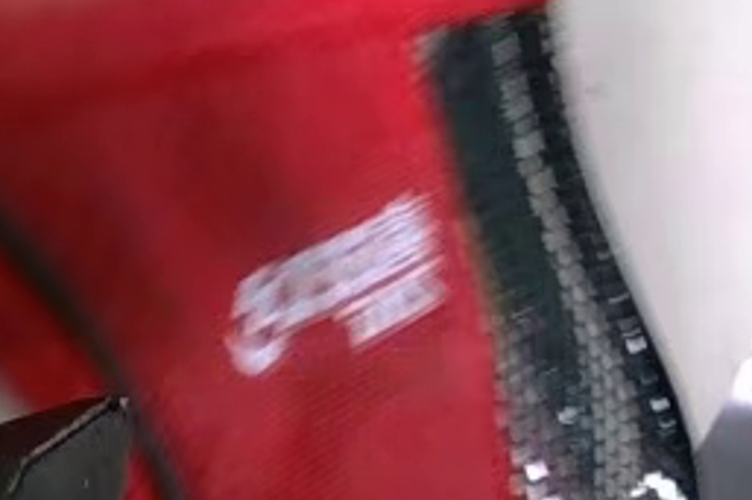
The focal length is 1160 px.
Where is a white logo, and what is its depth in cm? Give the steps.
Position in the image: (373, 276)
Endpoints: (313, 248), (363, 347)
Size in pixels = sqrt((363 - 313)^2 + (347 - 248)^2) = 111 px
Real size ≈ 1.5 cm
Depth = focal length * real size / size in pixels = 1160 * 1.5 / 111 = 15.7 cm
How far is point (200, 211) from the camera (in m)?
0.141
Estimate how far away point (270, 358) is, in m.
0.147
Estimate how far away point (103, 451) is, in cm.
10.0
